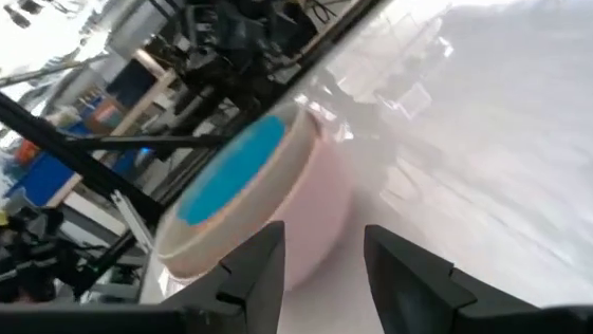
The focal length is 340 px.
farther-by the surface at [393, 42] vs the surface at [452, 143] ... 0.221 m
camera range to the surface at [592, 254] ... 0.158 m
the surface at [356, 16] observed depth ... 0.713 m
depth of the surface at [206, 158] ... 0.742 m
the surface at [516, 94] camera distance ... 0.264 m
